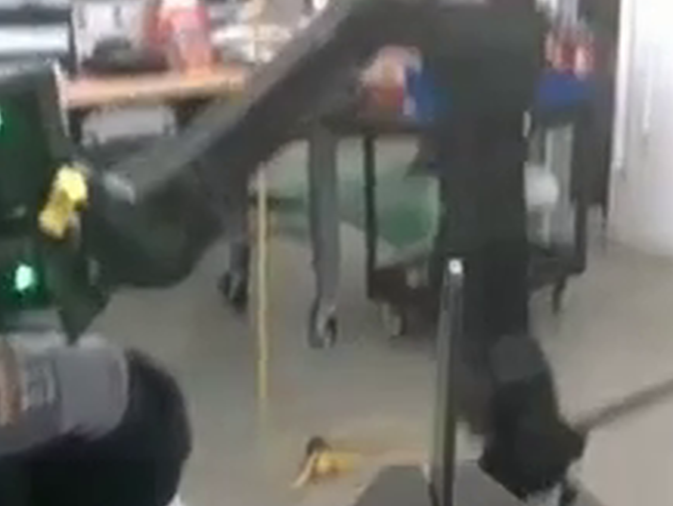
How far apart are the surface at (274, 383) and the surface at (612, 181) in real space, point to point?
Options: 15 feet | 29 feet | 7 feet
7 feet
Out of the surface at (172, 327) and the surface at (277, 402), which one is the farther away?
Options: the surface at (172, 327) | the surface at (277, 402)
the surface at (172, 327)
Can you measure the surface at (227, 367) to the surface at (652, 426)?
Options: 14 feet | 5 feet | 8 feet
5 feet
Along the viewing direction, how far away is the surface at (652, 426)?
Options: 5 feet | 11 feet
11 feet
